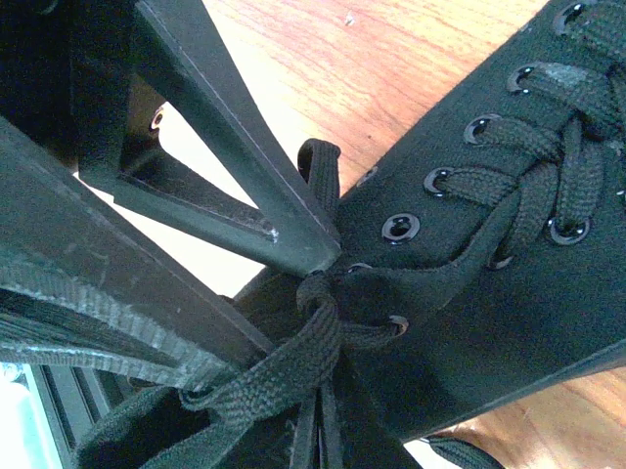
The depth of the spot at pixel (227,24) is 21.8 cm.
The distance from the camera to the spot at pixel (518,277) is 9.0 cm.
The spot at pixel (318,100) sits 17.8 cm from the camera.
In camera coordinates, the spot at pixel (300,152) has a depth of 12.1 cm.
In camera coordinates, the spot at pixel (240,217) has a depth of 9.8 cm.
The spot at pixel (178,258) has a depth from the camera of 21.1 cm.
The camera is separated from the spot at pixel (402,279) by 8.1 cm.
